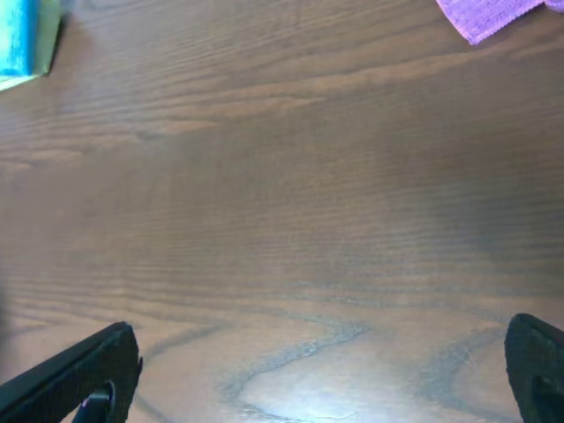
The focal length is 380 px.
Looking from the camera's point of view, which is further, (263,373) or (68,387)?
(263,373)

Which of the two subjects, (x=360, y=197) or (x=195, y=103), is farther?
(x=195, y=103)

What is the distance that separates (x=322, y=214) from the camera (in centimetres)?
28.0

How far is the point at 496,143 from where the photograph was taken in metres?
0.238

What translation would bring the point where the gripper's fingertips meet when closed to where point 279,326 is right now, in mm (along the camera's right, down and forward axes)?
(-9, 46, 175)

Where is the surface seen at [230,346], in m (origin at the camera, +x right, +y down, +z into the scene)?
(-0.037, 0.098, 0.282)

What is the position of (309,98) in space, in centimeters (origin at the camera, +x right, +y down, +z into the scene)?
(2.4, -9.5, 31.8)

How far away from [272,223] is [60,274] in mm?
235

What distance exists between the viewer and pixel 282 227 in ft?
0.960

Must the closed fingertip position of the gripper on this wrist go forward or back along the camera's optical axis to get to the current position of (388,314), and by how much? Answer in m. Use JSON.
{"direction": "forward", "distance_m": 0.143}

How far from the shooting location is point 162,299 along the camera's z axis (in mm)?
324

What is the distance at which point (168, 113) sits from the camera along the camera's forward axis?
0.392 metres

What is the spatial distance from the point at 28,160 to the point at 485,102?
0.500m

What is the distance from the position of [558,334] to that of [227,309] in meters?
0.244

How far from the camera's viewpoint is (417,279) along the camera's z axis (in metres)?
0.236

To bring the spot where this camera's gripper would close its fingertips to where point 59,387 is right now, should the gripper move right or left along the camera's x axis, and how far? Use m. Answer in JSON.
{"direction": "left", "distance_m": 0.048}

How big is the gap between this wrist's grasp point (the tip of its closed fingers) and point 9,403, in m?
0.059

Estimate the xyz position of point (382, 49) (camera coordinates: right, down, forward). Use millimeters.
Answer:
(81, -130, 300)

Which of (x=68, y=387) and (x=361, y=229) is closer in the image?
(x=68, y=387)

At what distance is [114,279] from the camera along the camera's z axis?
355 mm

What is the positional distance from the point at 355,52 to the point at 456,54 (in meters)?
0.081

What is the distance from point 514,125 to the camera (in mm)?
236

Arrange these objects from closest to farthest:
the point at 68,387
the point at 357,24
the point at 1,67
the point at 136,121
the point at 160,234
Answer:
the point at 68,387 < the point at 357,24 < the point at 160,234 < the point at 136,121 < the point at 1,67

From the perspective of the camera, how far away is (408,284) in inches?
9.35

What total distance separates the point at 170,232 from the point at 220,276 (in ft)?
0.229

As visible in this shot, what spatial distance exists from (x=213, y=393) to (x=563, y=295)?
235 mm

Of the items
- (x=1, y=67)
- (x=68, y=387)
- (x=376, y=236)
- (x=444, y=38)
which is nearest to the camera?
(x=68, y=387)
